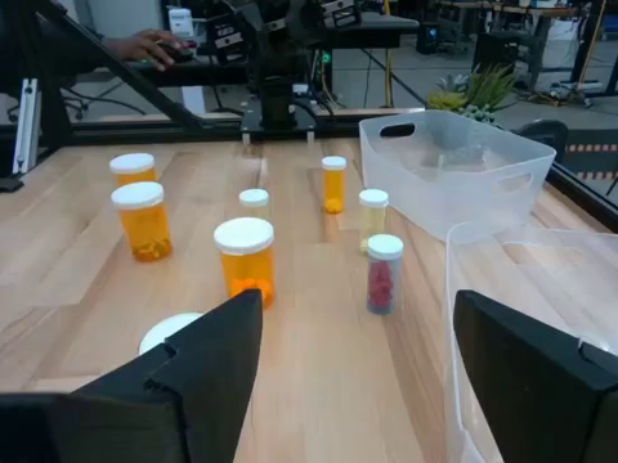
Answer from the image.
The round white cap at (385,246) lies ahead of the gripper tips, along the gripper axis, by 7.5 inches.
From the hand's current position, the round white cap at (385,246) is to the right.
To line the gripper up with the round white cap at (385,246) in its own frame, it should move 1.3 inches to the right and 2.4 inches down.
